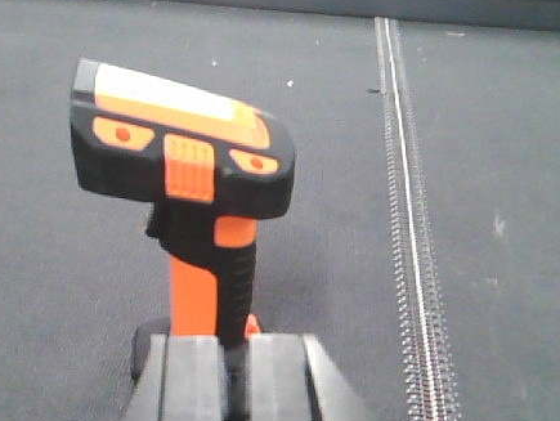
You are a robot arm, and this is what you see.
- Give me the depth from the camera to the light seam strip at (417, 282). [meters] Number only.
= 0.447
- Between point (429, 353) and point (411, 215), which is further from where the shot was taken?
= point (411, 215)
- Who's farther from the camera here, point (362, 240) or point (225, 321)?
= point (362, 240)
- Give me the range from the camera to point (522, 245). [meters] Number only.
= 0.489
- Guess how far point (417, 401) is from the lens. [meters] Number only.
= 0.368
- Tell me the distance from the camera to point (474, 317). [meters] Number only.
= 0.424
